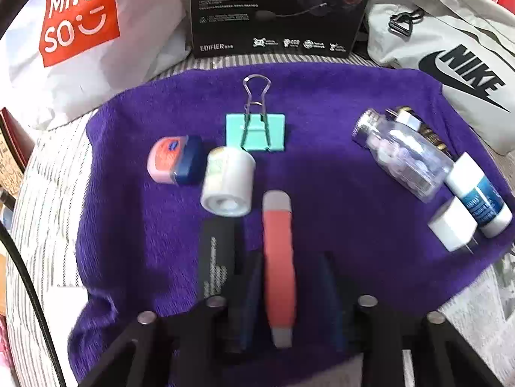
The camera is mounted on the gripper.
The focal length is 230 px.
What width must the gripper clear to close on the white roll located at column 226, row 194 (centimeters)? 2.8 centimeters
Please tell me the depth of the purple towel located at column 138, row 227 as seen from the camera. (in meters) 0.123 meters
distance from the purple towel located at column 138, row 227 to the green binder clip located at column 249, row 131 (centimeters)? 10.0 centimeters
